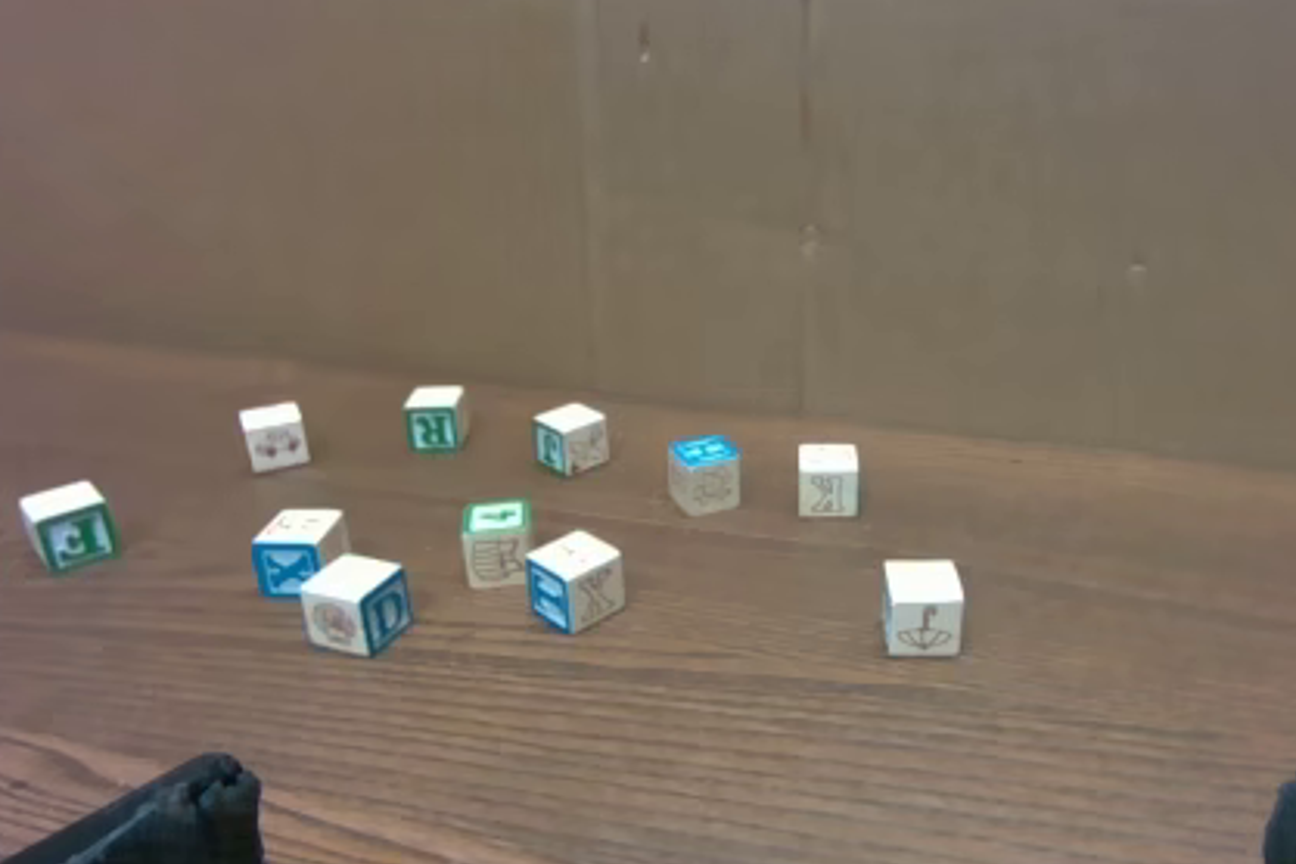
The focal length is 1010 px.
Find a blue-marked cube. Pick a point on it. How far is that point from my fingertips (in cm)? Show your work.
Where the fingertips would meet: at (786, 812), depth: about 9.5 cm
Blue-marked cube: at (306, 539), depth: about 45.5 cm
Forward = object depth - fingertip depth = 45.5 - 9.5 = 36.0 cm
Right of the fingertips: about -21.8 cm
Down from the fingertips: about 0.9 cm
Total distance = sqrt(forward^2 + right^2 + down^2) = sqrt(36.0^2 + (-21.8)^2 + 0.9^2) = 42.1 cm
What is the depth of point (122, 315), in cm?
82.0
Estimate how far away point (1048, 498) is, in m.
0.557
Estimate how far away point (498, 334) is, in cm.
71.2
